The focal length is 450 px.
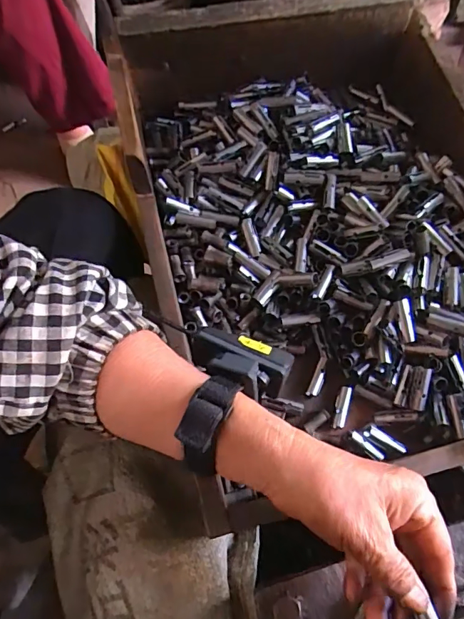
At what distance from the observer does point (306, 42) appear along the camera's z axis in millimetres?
488

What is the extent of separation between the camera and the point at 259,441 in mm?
262

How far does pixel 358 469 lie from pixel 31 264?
240 millimetres

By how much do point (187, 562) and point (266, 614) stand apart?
7.3cm

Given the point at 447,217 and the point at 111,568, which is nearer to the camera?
the point at 111,568

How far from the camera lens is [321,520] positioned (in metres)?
0.245

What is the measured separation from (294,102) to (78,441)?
1.275ft

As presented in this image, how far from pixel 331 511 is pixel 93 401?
0.162 metres

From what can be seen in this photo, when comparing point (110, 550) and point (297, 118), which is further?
point (297, 118)

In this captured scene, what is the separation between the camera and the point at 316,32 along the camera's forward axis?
0.479 metres

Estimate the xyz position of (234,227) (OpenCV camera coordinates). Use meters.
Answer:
(0.005, -0.077, 0.442)

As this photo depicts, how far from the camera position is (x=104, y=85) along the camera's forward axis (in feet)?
2.761

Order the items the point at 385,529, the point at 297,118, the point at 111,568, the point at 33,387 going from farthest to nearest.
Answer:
the point at 297,118 → the point at 111,568 → the point at 33,387 → the point at 385,529

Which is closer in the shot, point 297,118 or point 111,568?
point 111,568

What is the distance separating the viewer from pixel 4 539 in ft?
1.522

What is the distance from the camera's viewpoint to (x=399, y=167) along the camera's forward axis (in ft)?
1.446

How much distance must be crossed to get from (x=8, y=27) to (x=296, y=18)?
0.567 meters

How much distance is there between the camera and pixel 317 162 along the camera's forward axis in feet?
1.437

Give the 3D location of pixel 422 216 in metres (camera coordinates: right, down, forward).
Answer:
(0.175, -0.084, 0.401)

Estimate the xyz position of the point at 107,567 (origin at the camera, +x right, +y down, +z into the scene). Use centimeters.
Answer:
(-9.3, 19.7, 34.5)

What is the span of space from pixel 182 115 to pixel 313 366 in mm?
315

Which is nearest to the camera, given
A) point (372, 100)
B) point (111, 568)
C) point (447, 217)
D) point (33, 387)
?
point (33, 387)

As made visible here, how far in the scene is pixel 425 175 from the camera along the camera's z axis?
430mm
